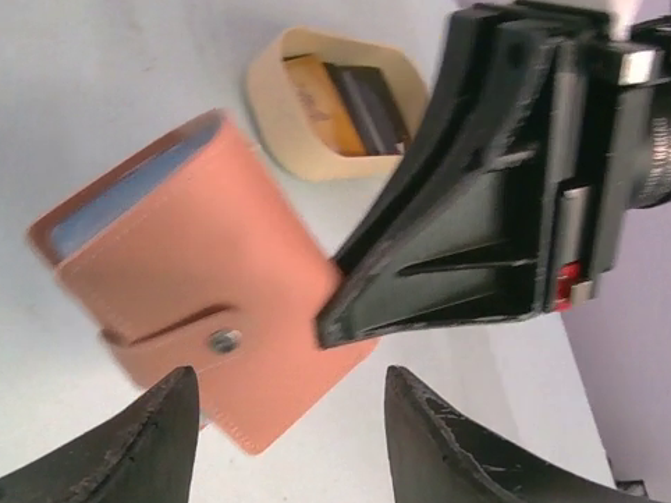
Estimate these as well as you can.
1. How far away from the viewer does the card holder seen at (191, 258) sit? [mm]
181 mm.
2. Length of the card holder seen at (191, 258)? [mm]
109 mm.
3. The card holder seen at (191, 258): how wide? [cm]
7.4 cm.
